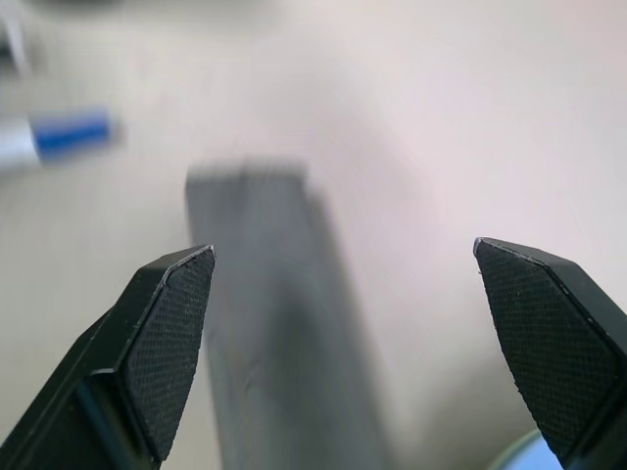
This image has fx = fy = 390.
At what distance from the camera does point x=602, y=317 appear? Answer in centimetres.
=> 6.2cm
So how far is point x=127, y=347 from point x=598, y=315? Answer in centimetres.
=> 7.5cm
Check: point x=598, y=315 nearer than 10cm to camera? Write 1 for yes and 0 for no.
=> 1
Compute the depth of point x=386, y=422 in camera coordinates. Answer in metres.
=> 0.152m
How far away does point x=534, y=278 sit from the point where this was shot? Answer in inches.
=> 3.0in
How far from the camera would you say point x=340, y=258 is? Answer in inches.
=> 7.2in
